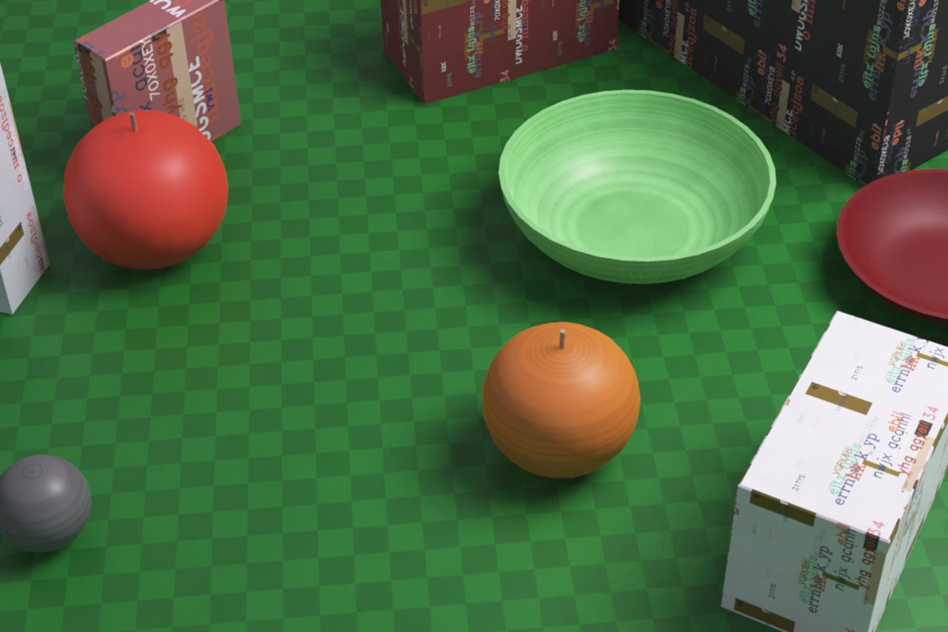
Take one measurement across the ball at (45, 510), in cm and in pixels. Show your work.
True span ≈ 4.2 cm
Edges: (45, 455), (45, 551)
Span in the image = 551 − 455 = 96 px
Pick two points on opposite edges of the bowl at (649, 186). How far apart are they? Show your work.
True span ≈ 14.1 cm
Edges: (500, 181), (773, 191)
Span in the image = √((773 − 500)² + (191 − 181)²) = 273 px
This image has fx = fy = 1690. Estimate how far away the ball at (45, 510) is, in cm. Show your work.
Depth = focal length × true span / span in the image = 1690 × 4.2 / 96 = 73.9 cm
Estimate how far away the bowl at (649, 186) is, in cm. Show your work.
Depth = focal length × true span / span in the image = 1690 × 14.1 / 273 = 87.3 cm
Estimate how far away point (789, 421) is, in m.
0.70
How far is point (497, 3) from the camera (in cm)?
97.0
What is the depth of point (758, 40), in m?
0.95
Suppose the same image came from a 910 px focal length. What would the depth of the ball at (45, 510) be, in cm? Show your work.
Depth = focal length × true span / span in the image = 910 × 4.2 / 96 = 39.8 cm
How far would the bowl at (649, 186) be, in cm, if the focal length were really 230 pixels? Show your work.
Depth = focal length × true span / span in the image = 230 × 14.1 / 273 = 11.9 cm
